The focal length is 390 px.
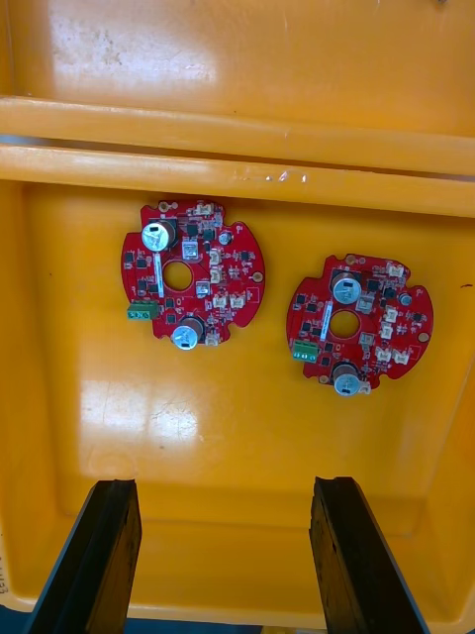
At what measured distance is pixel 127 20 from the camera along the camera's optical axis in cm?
20.3

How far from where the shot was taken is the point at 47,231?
0.243 m

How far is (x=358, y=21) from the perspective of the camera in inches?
7.96

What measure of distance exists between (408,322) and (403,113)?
4.86 inches

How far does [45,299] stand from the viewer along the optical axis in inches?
10.19

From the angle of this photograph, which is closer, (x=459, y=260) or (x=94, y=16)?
(x=94, y=16)

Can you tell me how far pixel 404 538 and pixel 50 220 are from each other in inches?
14.25

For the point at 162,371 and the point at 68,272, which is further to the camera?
the point at 162,371

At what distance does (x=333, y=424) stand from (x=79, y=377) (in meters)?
0.190

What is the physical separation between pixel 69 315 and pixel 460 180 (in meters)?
0.237

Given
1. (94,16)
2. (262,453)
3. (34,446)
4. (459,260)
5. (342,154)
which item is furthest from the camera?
(262,453)

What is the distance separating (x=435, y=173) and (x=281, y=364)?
0.503 ft

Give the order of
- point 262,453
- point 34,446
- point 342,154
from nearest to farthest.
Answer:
1. point 342,154
2. point 34,446
3. point 262,453

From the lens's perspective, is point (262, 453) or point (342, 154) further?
point (262, 453)

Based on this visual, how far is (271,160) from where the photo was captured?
0.167m

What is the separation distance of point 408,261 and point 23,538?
323 millimetres

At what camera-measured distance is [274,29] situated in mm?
204

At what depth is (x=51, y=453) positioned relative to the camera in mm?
297

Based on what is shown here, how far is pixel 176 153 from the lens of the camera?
16.8cm

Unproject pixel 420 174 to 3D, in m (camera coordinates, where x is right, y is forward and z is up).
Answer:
(0.084, 0.169, 0.058)

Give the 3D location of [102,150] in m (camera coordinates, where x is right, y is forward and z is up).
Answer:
(-0.055, 0.169, 0.069)

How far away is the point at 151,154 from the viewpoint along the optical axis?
169mm

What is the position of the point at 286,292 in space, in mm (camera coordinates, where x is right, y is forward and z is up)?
(38, 255, 10)
